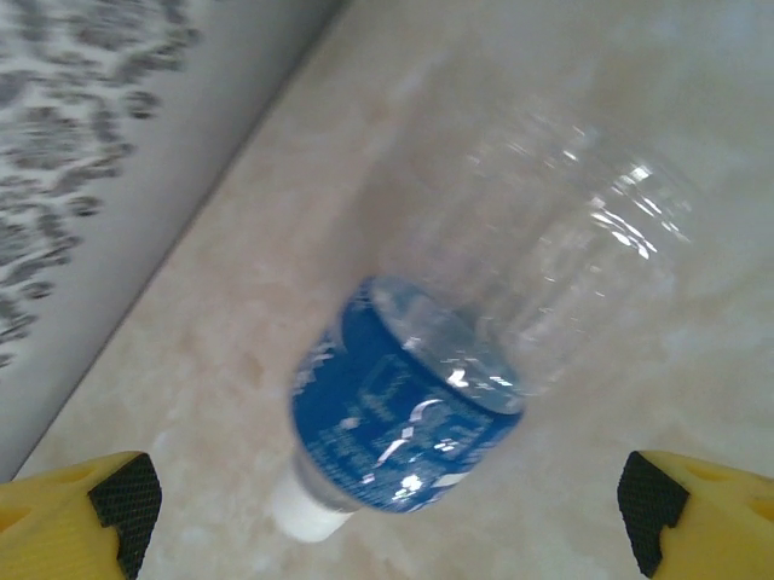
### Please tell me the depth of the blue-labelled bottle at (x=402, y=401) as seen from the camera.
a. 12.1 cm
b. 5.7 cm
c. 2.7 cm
a

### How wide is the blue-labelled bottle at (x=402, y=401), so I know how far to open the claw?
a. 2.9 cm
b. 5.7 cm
b

